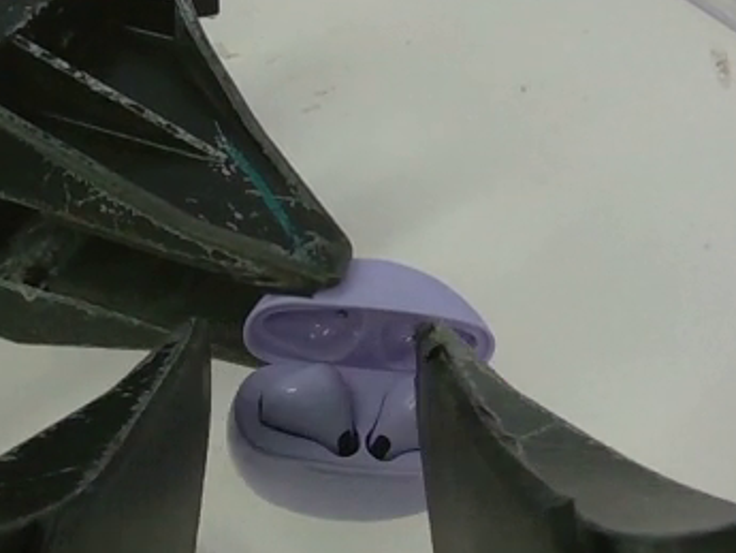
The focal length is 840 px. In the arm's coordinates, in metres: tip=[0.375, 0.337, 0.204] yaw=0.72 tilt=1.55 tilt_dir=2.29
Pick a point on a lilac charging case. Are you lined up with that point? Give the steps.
Lilac charging case: at (355, 327)
Going straight down, the gripper lands at: (312, 354)
Offset right in the image ≈ 0.008 m
Offset up in the image ≈ 0.004 m
Image right, in the arm's axes = (cos(yaw), sin(yaw)) = (cos(0.72), sin(0.72)) = (0.752, 0.659)
Image up, in the arm's axes = (-sin(yaw), cos(yaw)) = (-0.659, 0.752)
Move = offset right × image right + offset up × image up = 0.008 × (0.752, 0.659) + 0.004 × (-0.659, 0.752) = (0.003, 0.008) m
Goal = tip + move = (0.375, 0.337) + (0.003, 0.008) = (0.378, 0.345) m
Length of the move = √(0.003² + 0.008²) = 0.009 m
Lined up (within 0.02 m)? 0.009 < 0.02, so yes
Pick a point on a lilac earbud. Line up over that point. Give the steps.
Lilac earbud: at (304, 400)
Going straight down, the gripper lands at: (312, 354)
Offset right in the image ≈ -0.002 m
Offset up in the image ≈ -0.009 m
Image right, in the arm's axes = (cos(yaw), sin(yaw)) = (cos(0.72), sin(0.72)) = (0.752, 0.659)
Image up, in the arm's axes = (-sin(yaw), cos(yaw)) = (-0.659, 0.752)
Move = offset right × image right + offset up × image up = -0.002 × (0.752, 0.659) + (-0.009) × (-0.659, 0.752) = (0.004, -0.008) m
Goal = tip + move = (0.375, 0.337) + (0.004, -0.008) = (0.379, 0.329) m
Length of the move = √(0.004² + (-0.008)²) = 0.009 m
Already lined up (within 0.02 m)? 0.009 < 0.02, so yes
